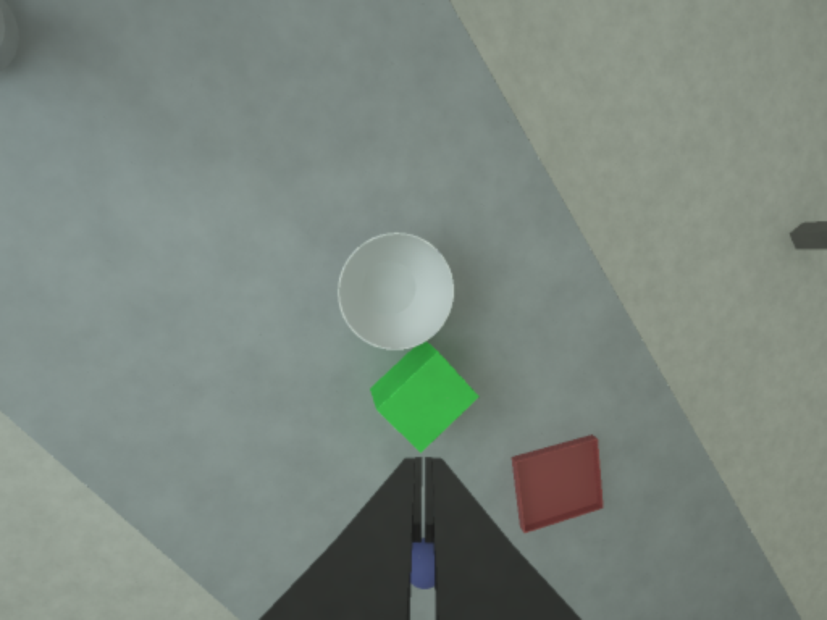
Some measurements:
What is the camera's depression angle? 75 degrees
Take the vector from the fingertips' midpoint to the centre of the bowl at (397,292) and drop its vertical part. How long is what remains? 2 in
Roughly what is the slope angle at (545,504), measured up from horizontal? 0 degrees
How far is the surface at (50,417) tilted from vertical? 90 degrees
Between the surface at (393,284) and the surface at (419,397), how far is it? 5 in
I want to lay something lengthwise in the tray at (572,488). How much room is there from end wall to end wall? 5 in
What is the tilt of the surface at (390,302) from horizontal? 0 degrees
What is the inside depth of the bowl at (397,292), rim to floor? 2 in
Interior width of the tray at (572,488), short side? 4 in
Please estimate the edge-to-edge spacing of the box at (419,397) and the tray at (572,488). 6 in
